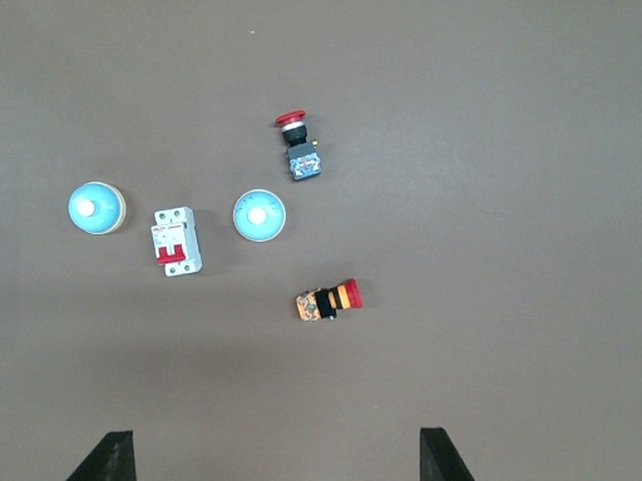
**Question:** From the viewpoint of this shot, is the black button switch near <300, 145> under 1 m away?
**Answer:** yes

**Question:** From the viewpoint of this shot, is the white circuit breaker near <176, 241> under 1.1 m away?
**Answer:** yes

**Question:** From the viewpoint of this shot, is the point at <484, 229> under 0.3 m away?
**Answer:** no

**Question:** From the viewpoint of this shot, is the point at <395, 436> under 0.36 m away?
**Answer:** no

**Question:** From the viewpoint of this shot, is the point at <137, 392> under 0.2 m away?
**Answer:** no

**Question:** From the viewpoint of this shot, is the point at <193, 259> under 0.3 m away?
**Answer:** no

